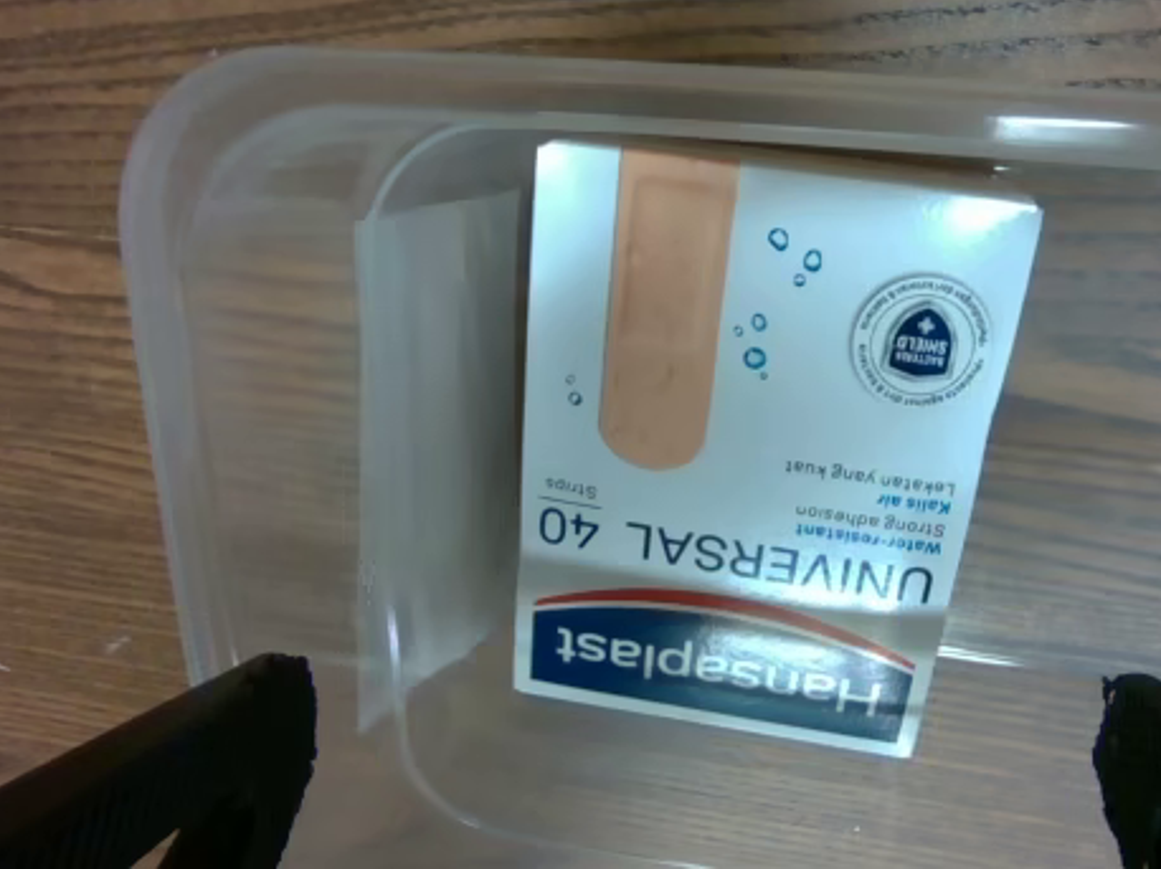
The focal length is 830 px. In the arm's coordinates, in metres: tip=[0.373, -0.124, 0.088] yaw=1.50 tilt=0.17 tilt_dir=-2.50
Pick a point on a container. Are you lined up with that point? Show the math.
Container: at (219, 414)
Where the gripper would land: (731, 508)
Error right in the picture: about -0.129 m
Error up in the picture: about -0.003 m
Picture right, in the arm's axes = (cos(yaw), sin(yaw)) = (cos(1.50), sin(1.50)) = (0.071, 0.997)
Picture up, in the arm's axes = (-sin(yaw), cos(yaw)) = (-0.997, 0.071)
Move = error right * picture right + error up * picture up = -0.129 * (0.071, 0.997) + (-0.003) * (-0.997, 0.071) = (-0.006, -0.129) m
Target = tip + move = (0.373, -0.124) + (-0.006, -0.129) = (0.367, -0.253) m
Length of the move = sqrt((-0.006)^2 + (-0.129)^2) = 0.129 m
Lined up (within 0.02 m)? 0.129 >= 0.02, so no
